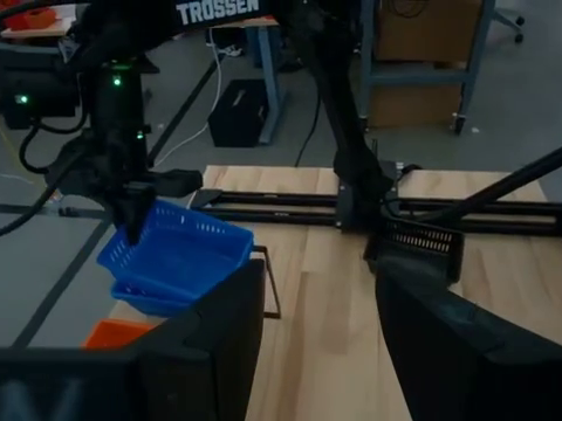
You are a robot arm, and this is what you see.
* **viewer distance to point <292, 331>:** 0.62 m.
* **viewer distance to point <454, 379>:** 0.07 m.
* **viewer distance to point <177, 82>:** 3.50 m.
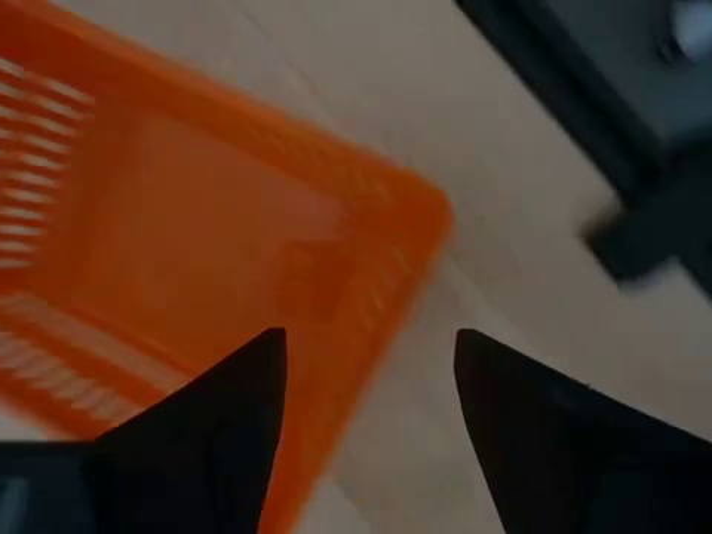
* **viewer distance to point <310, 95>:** 0.19 m.
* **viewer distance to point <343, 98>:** 0.19 m.
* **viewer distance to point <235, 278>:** 0.20 m.
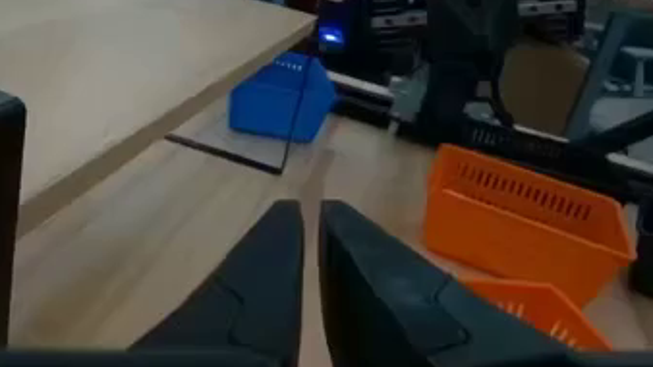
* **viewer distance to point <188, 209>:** 0.48 m.
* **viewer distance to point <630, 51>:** 3.68 m.
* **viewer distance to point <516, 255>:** 0.50 m.
